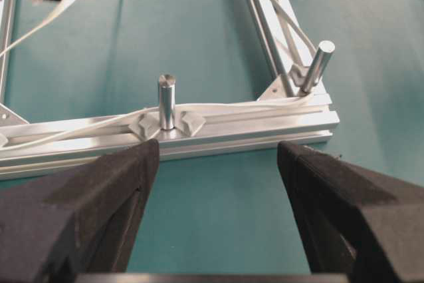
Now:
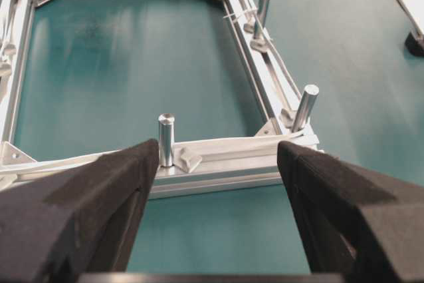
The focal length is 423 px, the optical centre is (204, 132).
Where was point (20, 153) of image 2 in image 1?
[11, 113]
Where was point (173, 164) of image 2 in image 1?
[174, 127]
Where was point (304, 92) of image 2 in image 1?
[318, 49]
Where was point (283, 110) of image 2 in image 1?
[294, 66]
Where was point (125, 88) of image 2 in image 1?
[122, 38]
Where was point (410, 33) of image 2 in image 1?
out of view
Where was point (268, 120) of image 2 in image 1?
[277, 76]
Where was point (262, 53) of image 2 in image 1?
[272, 0]
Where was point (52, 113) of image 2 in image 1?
[44, 66]
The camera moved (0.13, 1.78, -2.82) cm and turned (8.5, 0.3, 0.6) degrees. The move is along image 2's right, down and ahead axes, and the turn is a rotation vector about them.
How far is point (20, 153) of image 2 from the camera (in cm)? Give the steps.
Same point in image 1: (11, 113)
Lens distortion: small
Without the rotation = (11, 113) rotated by (-8.5, -0.3, -0.6) degrees = (8, 178)
Parallax in y = 178 - 153 = 25 px
Pixels from centre = 178 - 132 = 46 px
Depth = (focal length * move down - pixels from centre * move ahead) / parallax = (423 * 1.78 - 46 * (-2.82)) / 25 = (752.94 - (-129.72)) / 25 = 882.66 / 25 = 35.3 cm
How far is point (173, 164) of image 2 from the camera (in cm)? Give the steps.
Same point in image 1: (174, 127)
Lens distortion: small
Without the rotation = (174, 127) rotated by (-8.5, -0.3, -0.6) degrees = (172, 190)
Parallax in y = 190 - 164 = 26 px
Pixels from centre = 190 - 132 = 58 px
Depth = (focal length * move down - pixels from centre * move ahead) / parallax = (423 * 1.78 - 58 * (-2.82)) / 26 = (752.94 - (-163.56)) / 26 = 916.5 / 26 = 35.2 cm
